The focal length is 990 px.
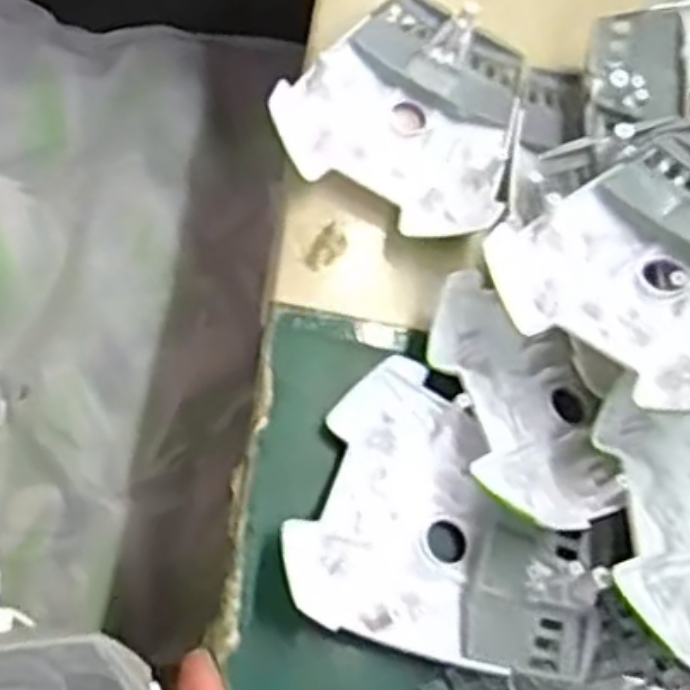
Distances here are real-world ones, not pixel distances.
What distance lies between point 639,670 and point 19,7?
0.597 m

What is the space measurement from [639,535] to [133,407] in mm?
333

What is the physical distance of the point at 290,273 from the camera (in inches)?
15.95

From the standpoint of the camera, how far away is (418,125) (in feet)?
1.419

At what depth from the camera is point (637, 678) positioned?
0.364 m

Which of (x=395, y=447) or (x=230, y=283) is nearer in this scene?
(x=395, y=447)

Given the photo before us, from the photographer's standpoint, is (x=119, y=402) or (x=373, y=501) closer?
(x=373, y=501)

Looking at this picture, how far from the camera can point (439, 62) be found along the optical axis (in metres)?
0.440

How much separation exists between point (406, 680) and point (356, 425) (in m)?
0.091

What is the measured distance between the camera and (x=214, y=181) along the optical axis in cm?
66.9

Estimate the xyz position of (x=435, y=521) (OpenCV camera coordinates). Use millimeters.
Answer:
(33, 65, 382)

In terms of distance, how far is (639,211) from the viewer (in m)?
0.387

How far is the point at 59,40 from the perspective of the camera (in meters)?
0.687

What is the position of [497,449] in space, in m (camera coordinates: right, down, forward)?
(0.055, 0.037, 0.373)

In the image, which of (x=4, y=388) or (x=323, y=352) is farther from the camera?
(x=4, y=388)

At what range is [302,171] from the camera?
40.5cm

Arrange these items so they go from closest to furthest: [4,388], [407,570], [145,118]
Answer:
[407,570] → [4,388] → [145,118]

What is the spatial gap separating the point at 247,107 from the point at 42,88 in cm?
14.5

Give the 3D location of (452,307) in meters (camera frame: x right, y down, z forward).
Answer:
(0.042, -0.015, 0.395)

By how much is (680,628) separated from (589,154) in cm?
18.4

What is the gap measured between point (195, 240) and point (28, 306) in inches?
4.44

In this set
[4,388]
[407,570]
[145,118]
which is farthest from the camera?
[145,118]

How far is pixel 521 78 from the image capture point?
441 millimetres
